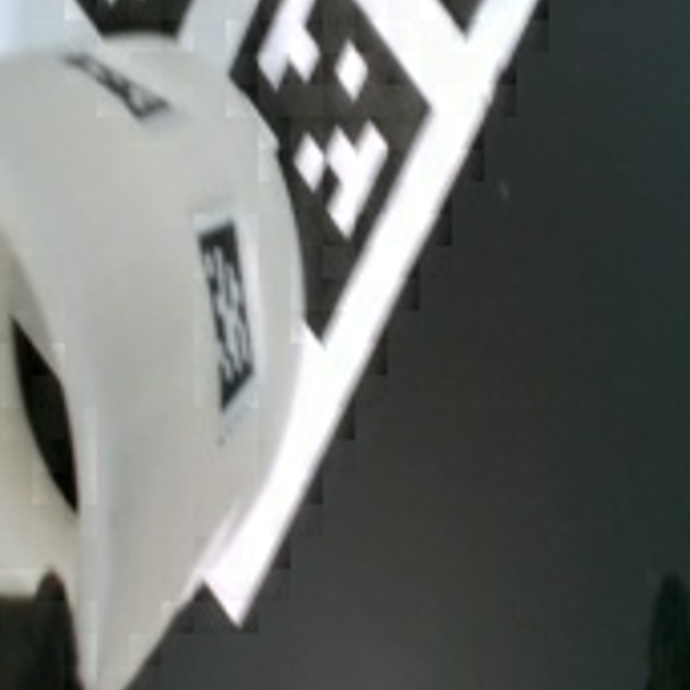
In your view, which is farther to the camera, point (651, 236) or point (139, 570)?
point (651, 236)

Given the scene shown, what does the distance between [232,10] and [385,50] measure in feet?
0.141

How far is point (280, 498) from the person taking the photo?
0.185 meters

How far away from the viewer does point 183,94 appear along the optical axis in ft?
0.474

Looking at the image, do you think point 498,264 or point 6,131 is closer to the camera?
point 6,131

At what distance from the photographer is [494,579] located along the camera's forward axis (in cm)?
18.3

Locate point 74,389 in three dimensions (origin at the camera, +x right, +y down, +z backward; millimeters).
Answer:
(-38, 4, -89)

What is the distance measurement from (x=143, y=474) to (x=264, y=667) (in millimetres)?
98

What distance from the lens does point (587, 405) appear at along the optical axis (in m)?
0.178

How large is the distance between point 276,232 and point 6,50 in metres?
0.087

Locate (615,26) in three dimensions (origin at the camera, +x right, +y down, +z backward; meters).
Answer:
(0.071, -0.047, -0.169)

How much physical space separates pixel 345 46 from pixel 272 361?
55 millimetres

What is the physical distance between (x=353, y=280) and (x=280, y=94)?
0.117ft

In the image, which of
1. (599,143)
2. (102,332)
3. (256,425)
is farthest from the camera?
(599,143)

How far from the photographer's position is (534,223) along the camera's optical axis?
17.4 centimetres

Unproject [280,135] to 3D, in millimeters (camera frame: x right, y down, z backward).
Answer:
(-18, -33, -177)

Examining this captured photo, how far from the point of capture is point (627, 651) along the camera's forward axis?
18.2 centimetres

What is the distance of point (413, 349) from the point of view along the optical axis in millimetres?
179

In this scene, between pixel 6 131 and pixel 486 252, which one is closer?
pixel 6 131

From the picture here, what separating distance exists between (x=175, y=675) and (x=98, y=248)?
114mm

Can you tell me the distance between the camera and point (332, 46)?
174mm

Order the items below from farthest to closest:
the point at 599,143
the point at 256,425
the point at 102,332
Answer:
the point at 599,143, the point at 256,425, the point at 102,332

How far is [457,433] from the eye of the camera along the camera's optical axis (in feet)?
0.592
